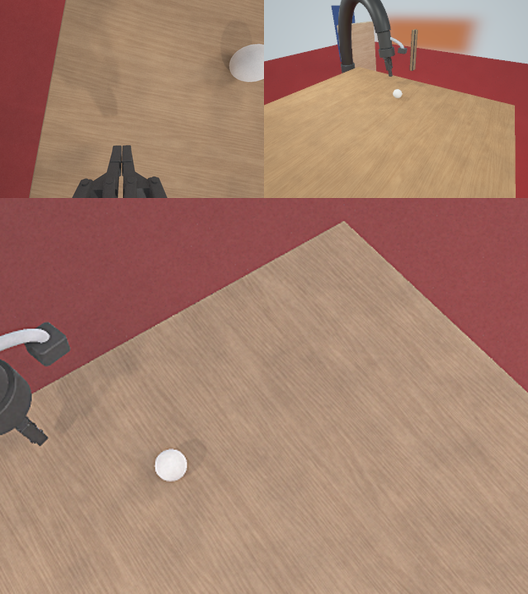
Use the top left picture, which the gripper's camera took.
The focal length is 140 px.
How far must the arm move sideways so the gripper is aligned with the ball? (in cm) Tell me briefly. 13 cm right to line up with the ball.
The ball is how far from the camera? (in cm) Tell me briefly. 14 cm from the camera.
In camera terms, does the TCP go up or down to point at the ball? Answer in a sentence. Head up to aim at the ball.
